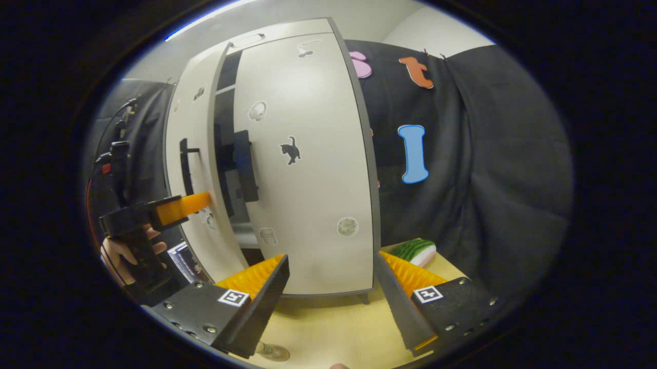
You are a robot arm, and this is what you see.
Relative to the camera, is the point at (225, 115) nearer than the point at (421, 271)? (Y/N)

N

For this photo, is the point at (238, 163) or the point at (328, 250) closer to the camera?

The point at (238, 163)

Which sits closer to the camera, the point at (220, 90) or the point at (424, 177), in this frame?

The point at (220, 90)

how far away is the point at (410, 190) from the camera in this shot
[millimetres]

657 mm

